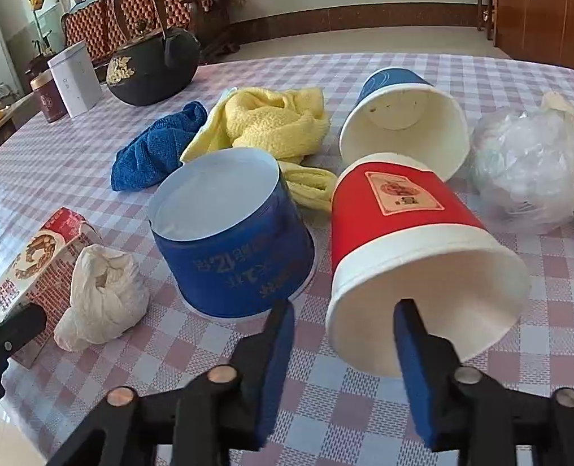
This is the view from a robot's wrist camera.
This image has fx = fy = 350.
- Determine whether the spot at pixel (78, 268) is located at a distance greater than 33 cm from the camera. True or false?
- False.
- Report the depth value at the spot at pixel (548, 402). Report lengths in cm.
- Depth: 5.7 cm.
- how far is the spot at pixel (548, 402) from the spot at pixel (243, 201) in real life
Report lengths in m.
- Roughly 0.132 m in a straight line.
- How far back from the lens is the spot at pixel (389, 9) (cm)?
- About 203.2 cm.
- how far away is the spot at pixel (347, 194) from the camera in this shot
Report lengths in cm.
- Estimated at 14.1 cm.
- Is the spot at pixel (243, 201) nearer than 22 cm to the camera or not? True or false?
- True.
